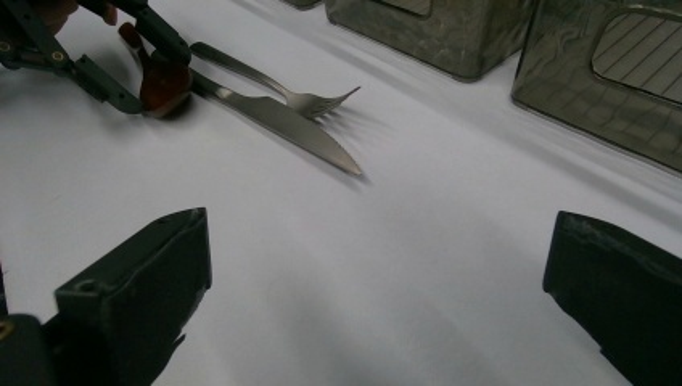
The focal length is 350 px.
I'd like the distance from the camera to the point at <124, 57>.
11.8 in
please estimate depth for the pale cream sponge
There isn't a pale cream sponge in this view.
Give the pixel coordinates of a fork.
<311, 100>
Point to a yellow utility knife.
I can't see the yellow utility knife here.
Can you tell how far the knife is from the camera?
8.1 in
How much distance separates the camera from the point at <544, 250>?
5.5 in
